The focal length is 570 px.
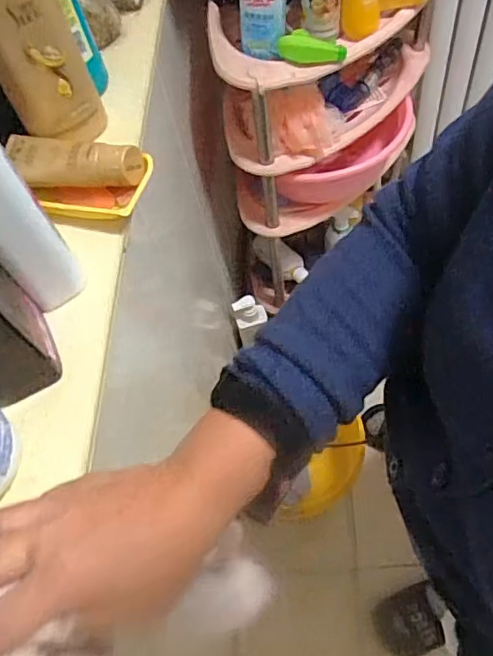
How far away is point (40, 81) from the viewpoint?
0.488m

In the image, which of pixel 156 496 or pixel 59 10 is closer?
pixel 156 496

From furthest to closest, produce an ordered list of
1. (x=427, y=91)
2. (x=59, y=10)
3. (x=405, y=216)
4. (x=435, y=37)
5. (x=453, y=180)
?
(x=427, y=91)
(x=435, y=37)
(x=59, y=10)
(x=405, y=216)
(x=453, y=180)

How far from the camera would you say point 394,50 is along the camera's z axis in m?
0.969

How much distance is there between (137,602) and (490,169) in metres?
0.293

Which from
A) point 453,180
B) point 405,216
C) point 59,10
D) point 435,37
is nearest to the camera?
point 453,180

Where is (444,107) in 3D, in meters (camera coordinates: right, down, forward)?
(0.445, -0.495, 1.193)

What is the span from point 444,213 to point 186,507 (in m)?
0.219

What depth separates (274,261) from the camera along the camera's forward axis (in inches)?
54.46

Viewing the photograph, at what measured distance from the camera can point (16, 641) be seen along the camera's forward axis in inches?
12.38

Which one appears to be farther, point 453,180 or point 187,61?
point 187,61

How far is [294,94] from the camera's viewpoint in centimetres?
89.8

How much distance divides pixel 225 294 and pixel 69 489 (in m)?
0.949

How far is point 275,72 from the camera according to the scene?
0.759m

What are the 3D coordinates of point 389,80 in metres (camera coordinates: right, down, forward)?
(0.270, -0.470, 1.012)

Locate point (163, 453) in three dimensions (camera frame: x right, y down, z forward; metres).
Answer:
(-0.172, 0.261, 1.272)

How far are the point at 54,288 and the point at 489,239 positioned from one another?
13.18 inches

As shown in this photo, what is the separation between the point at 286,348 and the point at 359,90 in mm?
796

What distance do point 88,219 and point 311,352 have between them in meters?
0.267

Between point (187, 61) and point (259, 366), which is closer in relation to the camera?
point (259, 366)

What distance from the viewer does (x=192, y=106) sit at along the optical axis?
3.072 feet

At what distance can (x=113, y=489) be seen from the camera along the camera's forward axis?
0.347 metres

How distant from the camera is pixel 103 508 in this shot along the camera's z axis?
0.331 metres
